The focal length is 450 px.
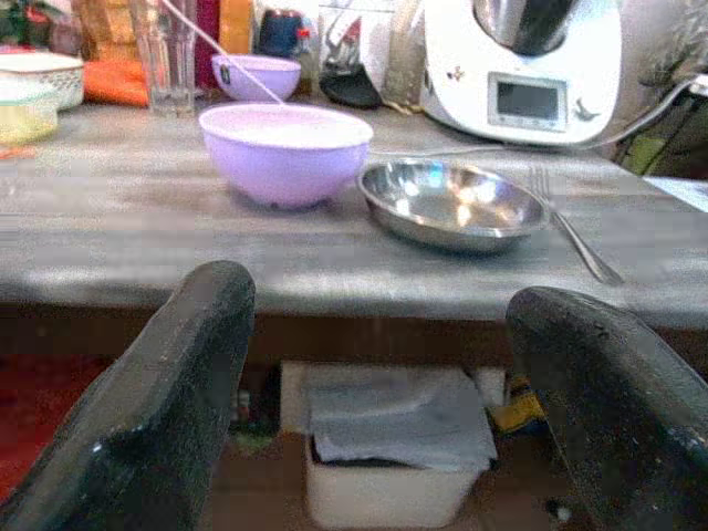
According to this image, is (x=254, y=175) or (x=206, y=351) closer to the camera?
(x=206, y=351)

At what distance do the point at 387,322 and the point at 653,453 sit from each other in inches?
8.98

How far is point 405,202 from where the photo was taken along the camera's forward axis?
39.2 centimetres

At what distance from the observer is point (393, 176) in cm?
39.7

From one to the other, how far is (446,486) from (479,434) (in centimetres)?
13.5

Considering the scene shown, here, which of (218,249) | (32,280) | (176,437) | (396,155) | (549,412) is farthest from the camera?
(396,155)

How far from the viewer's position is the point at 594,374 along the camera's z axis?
73 millimetres

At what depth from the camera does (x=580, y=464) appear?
0.077m

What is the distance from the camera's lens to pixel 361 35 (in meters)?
0.764

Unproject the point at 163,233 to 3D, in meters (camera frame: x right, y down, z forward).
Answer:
(-0.136, -0.021, 0.311)

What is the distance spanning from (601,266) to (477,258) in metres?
0.101

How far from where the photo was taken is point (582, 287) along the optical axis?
0.315 meters

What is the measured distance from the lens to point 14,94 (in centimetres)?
41.7

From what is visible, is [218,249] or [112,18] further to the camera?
[112,18]

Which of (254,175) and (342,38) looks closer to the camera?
(254,175)

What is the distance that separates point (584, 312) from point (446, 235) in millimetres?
231

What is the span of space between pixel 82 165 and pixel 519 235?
1.253 feet

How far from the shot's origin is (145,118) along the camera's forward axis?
0.557 metres

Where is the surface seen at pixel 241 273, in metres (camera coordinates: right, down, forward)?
(-0.025, 0.002, 0.096)

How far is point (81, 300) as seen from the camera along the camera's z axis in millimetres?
260

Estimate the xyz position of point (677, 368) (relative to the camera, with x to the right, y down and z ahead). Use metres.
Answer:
(0.046, 0.015, 0.065)

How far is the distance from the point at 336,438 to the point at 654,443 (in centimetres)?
73.0

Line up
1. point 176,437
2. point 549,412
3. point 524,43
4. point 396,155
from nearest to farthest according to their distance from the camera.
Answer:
point 176,437 < point 549,412 < point 396,155 < point 524,43
